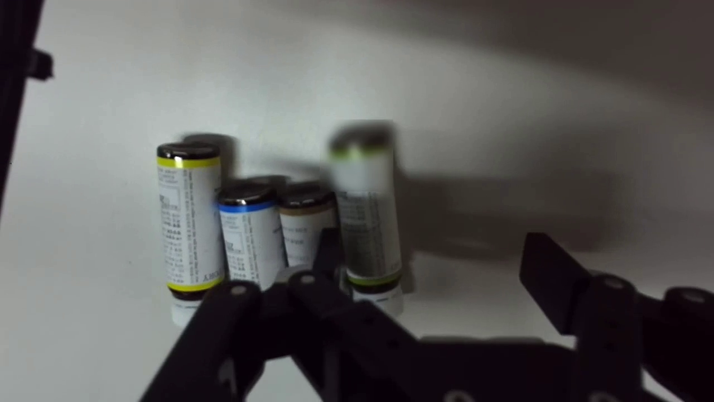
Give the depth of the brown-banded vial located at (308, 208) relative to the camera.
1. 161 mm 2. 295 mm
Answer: 1.
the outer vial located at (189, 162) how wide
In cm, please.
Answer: 2.2 cm.
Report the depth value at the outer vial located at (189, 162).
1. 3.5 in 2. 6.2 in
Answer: 2.
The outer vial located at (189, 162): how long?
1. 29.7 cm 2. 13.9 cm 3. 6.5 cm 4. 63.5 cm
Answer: 3.
